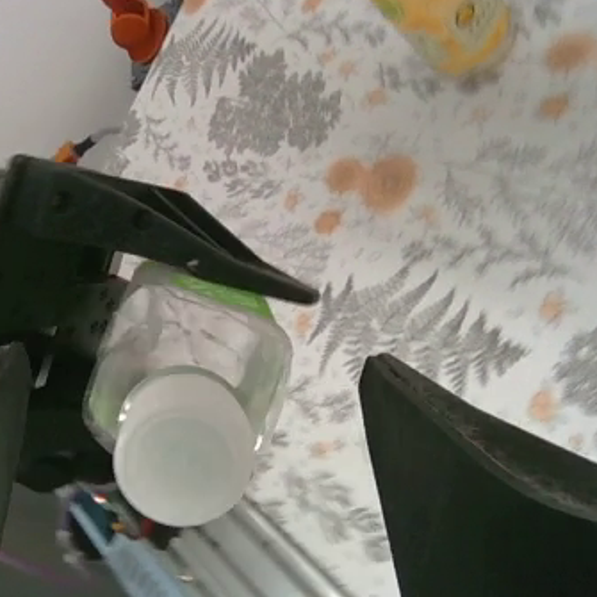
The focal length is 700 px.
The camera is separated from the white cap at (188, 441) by 15.8 centimetres.
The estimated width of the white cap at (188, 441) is 3.2 centimetres.
